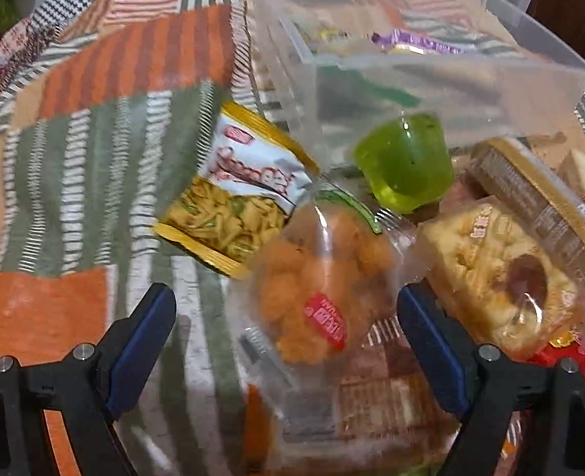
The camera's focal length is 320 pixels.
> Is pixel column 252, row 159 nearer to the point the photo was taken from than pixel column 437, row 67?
No.
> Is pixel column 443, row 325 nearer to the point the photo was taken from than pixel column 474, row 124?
Yes.
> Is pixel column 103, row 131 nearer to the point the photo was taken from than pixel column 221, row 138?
No.
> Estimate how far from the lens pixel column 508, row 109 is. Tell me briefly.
The depth is 15.8cm.
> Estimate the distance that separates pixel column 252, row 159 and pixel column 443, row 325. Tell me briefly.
I get 11.5cm.
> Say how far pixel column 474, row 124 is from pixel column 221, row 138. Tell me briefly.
Estimated: 15.4cm.
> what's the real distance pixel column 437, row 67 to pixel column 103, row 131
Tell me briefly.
It comes to 20.8cm.
